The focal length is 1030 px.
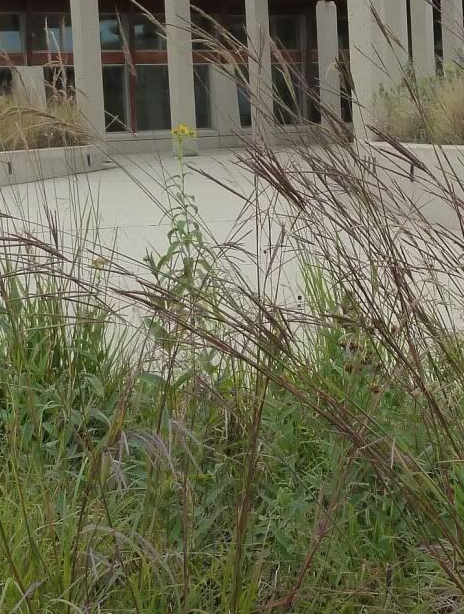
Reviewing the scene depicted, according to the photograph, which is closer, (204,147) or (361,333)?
(361,333)

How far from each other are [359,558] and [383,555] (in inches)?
3.1

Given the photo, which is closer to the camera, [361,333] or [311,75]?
[361,333]

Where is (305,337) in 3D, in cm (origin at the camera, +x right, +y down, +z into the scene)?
(23, 9, 316)

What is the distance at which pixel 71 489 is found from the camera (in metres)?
2.30

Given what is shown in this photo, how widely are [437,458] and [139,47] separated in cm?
2185

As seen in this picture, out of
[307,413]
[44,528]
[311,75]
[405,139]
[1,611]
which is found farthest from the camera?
[311,75]

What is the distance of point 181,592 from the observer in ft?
6.02

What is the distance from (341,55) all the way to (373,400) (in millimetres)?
1348

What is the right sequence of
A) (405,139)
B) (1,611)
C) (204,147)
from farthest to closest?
(204,147)
(405,139)
(1,611)

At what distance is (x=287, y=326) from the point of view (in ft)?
5.37

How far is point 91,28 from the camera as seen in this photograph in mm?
16401

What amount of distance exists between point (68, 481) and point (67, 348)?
80cm

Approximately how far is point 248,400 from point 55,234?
0.61 meters

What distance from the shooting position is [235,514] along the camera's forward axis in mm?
1982

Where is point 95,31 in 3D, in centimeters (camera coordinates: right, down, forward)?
(-215, -436, 1648)

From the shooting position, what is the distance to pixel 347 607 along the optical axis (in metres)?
1.96

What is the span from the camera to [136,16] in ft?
74.2

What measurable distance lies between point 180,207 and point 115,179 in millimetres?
10933

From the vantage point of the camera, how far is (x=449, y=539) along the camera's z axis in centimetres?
146

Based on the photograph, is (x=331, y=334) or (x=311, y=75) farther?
(x=311, y=75)

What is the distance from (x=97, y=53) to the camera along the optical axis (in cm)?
1658

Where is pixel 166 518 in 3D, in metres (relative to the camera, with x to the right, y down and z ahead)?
(-0.13, 0.42, 2.05)
